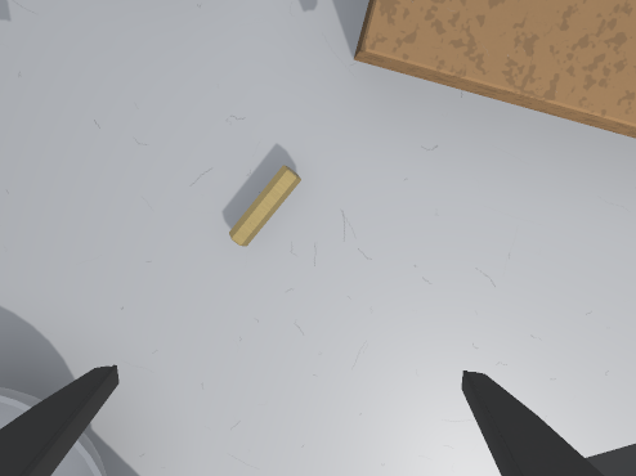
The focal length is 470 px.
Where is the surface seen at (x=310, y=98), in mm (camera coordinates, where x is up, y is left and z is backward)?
(53, 3, -179)

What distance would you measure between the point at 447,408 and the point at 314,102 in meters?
0.148

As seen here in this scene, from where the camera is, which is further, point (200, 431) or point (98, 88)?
point (200, 431)

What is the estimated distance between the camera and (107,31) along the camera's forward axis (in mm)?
172

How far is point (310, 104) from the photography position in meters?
0.179

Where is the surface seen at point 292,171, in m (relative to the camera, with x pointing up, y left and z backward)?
(0.026, 0.010, -0.182)

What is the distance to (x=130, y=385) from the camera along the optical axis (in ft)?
0.696

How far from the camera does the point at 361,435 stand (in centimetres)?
21.9

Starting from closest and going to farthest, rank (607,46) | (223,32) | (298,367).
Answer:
(607,46) < (223,32) < (298,367)

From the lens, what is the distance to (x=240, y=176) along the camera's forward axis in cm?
18.7

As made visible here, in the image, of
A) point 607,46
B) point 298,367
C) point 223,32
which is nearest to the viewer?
point 607,46

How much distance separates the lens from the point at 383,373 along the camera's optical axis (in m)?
0.210

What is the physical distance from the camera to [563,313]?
0.202 m

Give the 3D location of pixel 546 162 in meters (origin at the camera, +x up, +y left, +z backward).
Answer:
(0.030, -0.090, -0.185)

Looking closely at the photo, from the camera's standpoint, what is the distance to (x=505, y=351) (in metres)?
0.207

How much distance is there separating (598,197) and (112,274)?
20.2 centimetres

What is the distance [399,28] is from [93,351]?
0.181 metres

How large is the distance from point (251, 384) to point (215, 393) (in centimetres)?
1.7

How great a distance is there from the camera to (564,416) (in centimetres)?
21.6

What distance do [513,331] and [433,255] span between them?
5.1 cm

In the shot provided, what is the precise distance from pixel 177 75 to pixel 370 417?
16.8 cm

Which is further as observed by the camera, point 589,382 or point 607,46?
point 589,382
